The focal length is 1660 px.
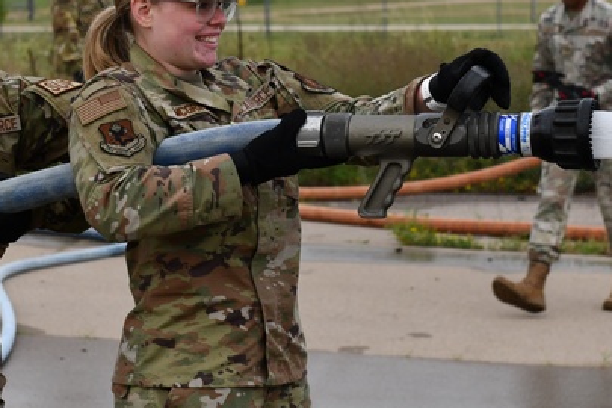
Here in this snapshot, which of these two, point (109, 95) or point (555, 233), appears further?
point (555, 233)

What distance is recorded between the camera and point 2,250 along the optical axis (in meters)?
3.88

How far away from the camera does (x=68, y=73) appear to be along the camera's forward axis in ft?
39.2

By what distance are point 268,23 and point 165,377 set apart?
20201 mm

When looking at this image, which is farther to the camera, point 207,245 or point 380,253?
point 380,253

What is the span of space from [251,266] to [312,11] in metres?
31.8

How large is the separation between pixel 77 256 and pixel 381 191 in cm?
664

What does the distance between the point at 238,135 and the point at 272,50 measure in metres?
16.0

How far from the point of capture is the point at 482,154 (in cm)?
365

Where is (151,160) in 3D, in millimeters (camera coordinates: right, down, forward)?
(-344, -96, 3706)

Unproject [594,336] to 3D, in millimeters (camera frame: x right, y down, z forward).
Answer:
(1479, 675, 8587)

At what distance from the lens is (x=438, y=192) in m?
13.2

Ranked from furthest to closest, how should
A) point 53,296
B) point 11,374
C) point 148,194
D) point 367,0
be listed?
point 367,0 → point 53,296 → point 11,374 → point 148,194

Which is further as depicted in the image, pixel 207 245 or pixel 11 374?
pixel 11 374

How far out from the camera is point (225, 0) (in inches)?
150

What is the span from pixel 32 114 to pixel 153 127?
17.8 inches

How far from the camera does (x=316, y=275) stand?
10056 mm

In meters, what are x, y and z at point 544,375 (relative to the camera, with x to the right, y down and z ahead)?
(1.11, 0.80, 7.82)

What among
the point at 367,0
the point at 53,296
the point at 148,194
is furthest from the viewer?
the point at 367,0

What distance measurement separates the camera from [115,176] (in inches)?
141

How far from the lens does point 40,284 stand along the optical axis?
9.65 m

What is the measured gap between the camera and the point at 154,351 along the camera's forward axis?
3.71m

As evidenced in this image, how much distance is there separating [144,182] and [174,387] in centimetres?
46
